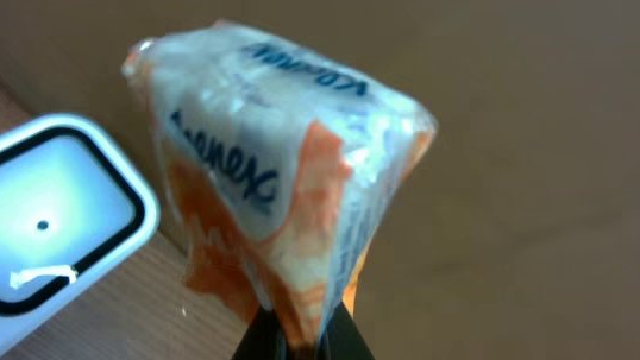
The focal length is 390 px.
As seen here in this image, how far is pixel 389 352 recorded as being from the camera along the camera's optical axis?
0.343 metres

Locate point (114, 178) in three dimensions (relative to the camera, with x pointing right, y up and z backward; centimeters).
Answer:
(-11.4, 0.1, -21.1)

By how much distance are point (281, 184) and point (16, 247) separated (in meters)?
0.180

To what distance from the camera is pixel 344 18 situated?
0.183m

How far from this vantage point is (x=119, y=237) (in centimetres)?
20.7

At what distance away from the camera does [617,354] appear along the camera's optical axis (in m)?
0.264

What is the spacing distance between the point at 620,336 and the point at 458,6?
0.788 feet

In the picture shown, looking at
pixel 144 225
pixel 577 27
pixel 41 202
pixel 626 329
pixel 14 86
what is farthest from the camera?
pixel 14 86

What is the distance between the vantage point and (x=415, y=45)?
181 millimetres

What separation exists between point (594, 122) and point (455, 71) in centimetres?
6.8

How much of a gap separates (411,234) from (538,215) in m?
0.074

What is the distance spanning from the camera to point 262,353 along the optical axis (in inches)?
2.56

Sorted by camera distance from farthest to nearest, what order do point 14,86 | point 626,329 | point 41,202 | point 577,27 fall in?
1. point 14,86
2. point 626,329
3. point 41,202
4. point 577,27

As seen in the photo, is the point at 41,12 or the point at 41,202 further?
the point at 41,12

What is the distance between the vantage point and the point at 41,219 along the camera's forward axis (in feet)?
0.621

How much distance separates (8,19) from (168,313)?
22.9cm

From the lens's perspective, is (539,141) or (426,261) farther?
(426,261)

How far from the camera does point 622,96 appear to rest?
0.556ft

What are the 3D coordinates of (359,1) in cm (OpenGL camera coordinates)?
(1.8, 8.3, -17.7)

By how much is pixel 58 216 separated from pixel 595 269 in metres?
0.298

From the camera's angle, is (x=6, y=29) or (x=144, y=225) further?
(x=6, y=29)

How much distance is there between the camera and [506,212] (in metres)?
0.222

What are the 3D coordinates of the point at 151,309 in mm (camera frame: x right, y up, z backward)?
(-124, -95, -283)
